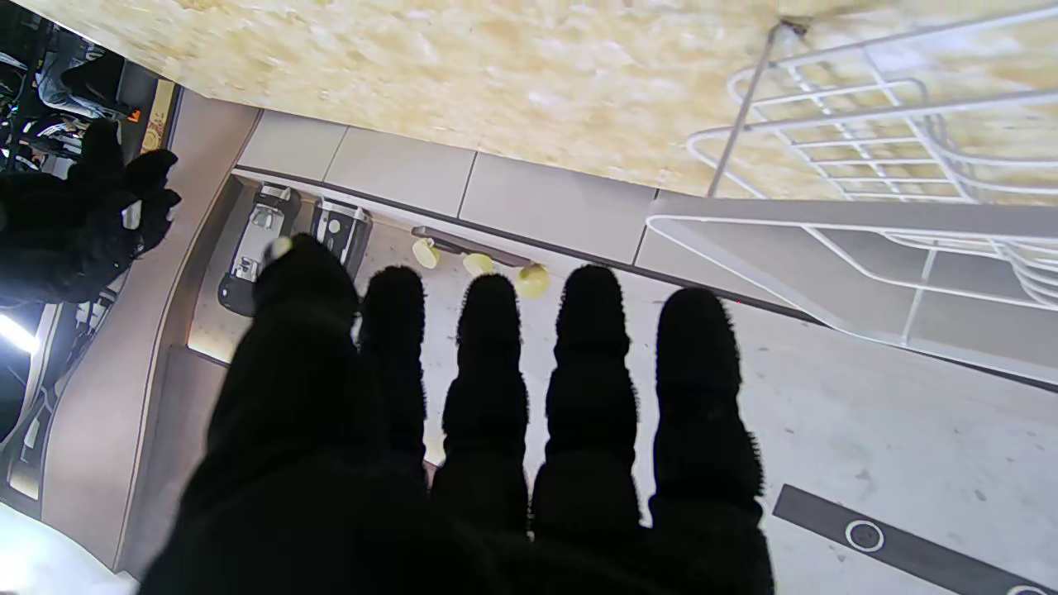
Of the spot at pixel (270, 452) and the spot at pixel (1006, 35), the spot at pixel (1006, 35) is lower.
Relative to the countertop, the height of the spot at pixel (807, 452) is 22.0 cm.
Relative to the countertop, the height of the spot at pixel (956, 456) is 17.3 cm.
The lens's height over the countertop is 15.7 cm.
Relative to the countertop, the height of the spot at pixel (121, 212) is 18.0 cm.
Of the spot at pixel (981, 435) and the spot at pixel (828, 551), the spot at pixel (981, 435) is lower.
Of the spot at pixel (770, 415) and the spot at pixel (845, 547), the spot at pixel (770, 415) is lower.
